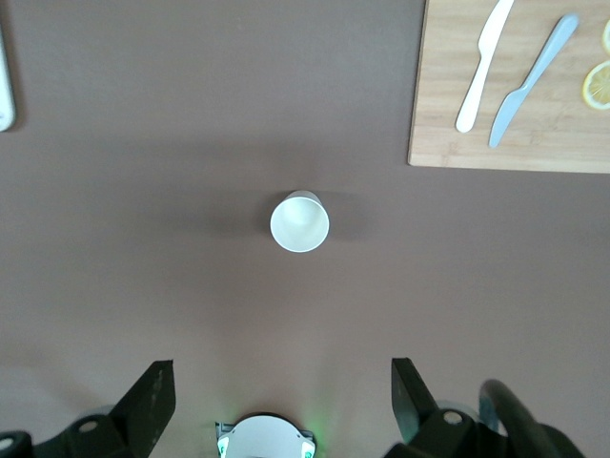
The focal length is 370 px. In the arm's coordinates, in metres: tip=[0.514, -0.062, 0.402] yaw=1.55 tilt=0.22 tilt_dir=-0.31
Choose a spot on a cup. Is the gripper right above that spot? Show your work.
Cup: at (299, 219)
Going straight down, the gripper lands at: (314, 182)
Error right in the image ≈ -0.022 m
Error up in the image ≈ -0.054 m
Image right, in the arm's axes = (cos(yaw), sin(yaw)) = (cos(1.55), sin(1.55)) = (0.021, 1.000)
Image up, in the arm's axes = (-sin(yaw), cos(yaw)) = (-1.000, 0.021)
Move = error right × image right + error up × image up = -0.022 × (0.021, 1.000) + (-0.054) × (-1.000, 0.021) = (0.054, -0.023) m
Target = tip + move = (0.514, -0.062) + (0.054, -0.023) = (0.568, -0.085) m
Length of the move = √(0.054² + (-0.023)²) = 0.059 m
Lined up (within 0.02 m)? 0.059 ≥ 0.02, so no
